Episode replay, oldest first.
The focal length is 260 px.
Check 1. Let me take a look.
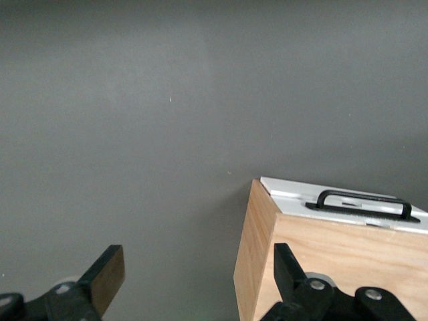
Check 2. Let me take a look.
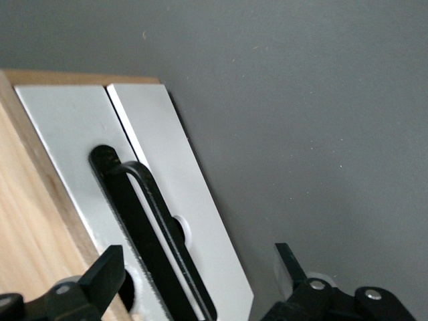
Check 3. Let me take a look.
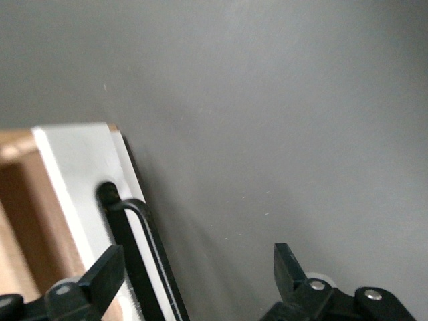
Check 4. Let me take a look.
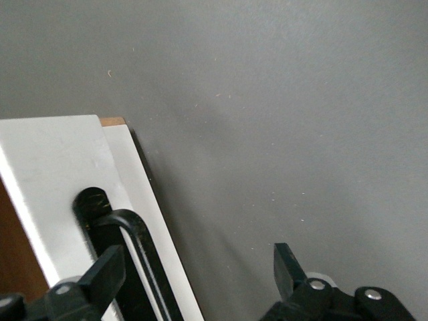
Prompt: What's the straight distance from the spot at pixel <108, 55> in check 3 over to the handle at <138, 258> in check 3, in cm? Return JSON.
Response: {"answer_cm": 28.6}

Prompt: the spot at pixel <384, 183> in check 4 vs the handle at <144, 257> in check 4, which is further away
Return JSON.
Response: {"answer": "spot at pixel <384, 183> in check 4"}

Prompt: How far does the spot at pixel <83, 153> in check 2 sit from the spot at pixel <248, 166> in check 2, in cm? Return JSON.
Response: {"answer_cm": 20.5}

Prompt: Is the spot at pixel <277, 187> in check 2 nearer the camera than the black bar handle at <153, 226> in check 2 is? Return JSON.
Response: {"answer": false}

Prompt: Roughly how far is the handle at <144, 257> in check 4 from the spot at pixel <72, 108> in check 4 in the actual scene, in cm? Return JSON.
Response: {"answer_cm": 28.6}

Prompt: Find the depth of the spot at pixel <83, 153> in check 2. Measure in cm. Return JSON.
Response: {"answer_cm": 20.0}

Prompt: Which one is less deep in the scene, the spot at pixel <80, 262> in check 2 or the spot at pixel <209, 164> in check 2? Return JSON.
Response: {"answer": "spot at pixel <80, 262> in check 2"}

